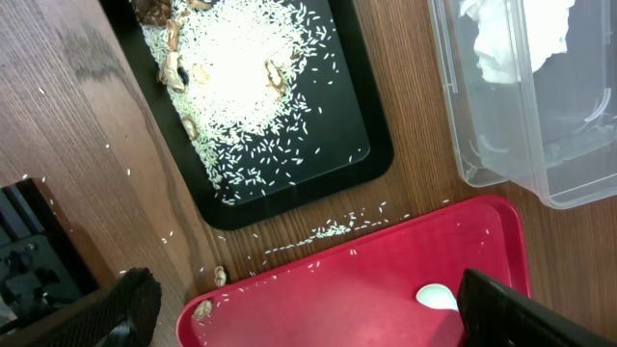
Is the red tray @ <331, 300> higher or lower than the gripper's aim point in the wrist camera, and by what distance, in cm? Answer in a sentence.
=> The end-effector-frame vertical offset from the gripper line to the red tray @ <331, 300> comes out to 22.5 cm down.
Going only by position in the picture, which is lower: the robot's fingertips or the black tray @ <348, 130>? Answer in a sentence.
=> In the picture, the robot's fingertips appear lower than the black tray @ <348, 130>.
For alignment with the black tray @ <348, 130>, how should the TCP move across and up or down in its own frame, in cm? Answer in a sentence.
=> The alignment correction needed for the black tray @ <348, 130> in the end effector's frame is 4.0 cm right and 2.8 cm down.
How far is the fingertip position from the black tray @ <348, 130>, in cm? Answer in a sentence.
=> The straight-line distance between the gripper tips and the black tray @ <348, 130> is 24.0 cm.
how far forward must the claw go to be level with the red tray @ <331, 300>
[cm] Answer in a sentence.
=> The along-axis distance from the fingertips to the red tray @ <331, 300> works out to 19.6 cm.
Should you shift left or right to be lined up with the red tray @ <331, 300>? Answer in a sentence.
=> Relative to the end effector, the red tray @ <331, 300> falls on the right.
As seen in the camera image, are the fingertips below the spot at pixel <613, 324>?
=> No.
